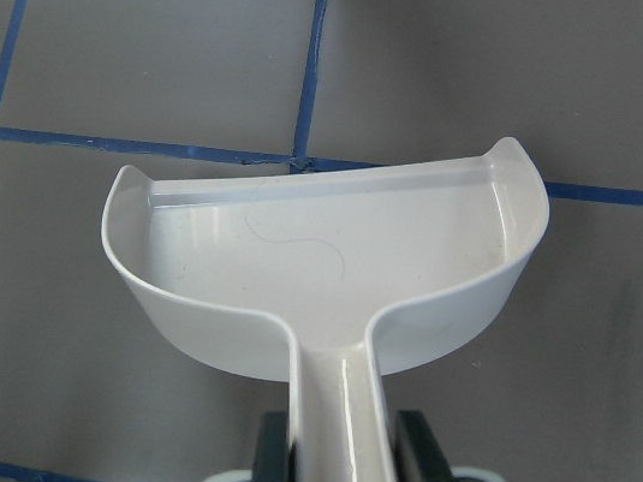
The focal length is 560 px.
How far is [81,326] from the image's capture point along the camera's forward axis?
1.193 feet

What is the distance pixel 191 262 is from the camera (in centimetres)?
30.6

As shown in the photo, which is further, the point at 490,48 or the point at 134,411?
the point at 490,48

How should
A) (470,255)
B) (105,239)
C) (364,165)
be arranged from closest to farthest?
(105,239) → (470,255) → (364,165)

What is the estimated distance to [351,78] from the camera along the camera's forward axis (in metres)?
0.389

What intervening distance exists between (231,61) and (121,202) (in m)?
0.153

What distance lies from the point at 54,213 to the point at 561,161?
34.2 cm

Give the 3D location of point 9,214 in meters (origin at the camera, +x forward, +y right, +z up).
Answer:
(0.384, -0.219, 0.019)

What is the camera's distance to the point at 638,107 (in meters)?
0.372

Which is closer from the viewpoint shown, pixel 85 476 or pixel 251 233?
pixel 251 233

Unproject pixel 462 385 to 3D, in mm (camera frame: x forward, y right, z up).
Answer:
(341, 85, -87)

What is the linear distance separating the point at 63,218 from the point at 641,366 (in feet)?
1.252

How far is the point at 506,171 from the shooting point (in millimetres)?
322

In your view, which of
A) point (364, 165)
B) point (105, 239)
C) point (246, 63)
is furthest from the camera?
point (246, 63)

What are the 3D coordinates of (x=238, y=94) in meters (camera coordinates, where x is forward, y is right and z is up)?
(0.392, -0.058, 0.103)

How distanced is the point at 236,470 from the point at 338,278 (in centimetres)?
13.9

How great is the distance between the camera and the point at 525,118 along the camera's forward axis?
0.375 meters

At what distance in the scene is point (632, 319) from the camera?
1.128ft

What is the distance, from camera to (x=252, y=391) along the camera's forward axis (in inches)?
13.68

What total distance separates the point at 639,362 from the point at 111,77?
0.397 meters

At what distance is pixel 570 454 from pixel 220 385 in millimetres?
212

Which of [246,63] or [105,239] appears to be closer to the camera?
[105,239]

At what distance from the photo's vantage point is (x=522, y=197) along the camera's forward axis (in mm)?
306
